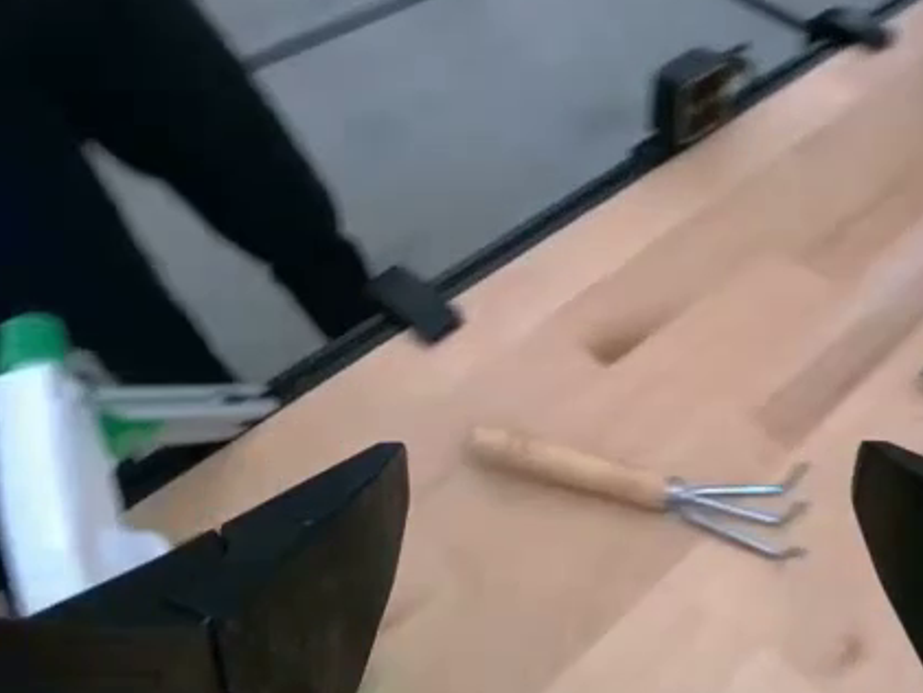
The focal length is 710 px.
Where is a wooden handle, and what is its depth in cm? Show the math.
Location: (562, 466)
Edge pixels: (472, 440), (664, 495)
Size in the image = sqrt((664 - 472)^2 + (495 - 440)^2) = 200 px
Real size: about 9.1 cm
Distance = focal length * real size / size in the image = 710 * 9.1 / 200 = 32.3 cm
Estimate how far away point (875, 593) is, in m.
0.297
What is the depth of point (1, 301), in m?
0.428
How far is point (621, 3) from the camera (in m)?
2.439
